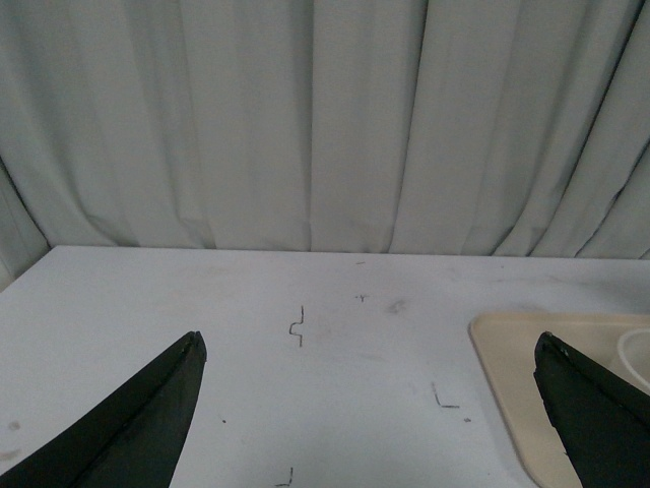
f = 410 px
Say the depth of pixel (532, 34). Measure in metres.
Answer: Depth: 0.432 m.
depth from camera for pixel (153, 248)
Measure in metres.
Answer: Roughly 0.616 m from the viewpoint.
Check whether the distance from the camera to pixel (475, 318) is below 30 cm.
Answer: No
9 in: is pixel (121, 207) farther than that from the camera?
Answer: Yes
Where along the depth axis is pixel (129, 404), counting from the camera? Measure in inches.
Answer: Maybe 2.9 in.
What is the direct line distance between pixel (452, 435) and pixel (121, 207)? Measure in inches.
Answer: Close to 19.5 in.
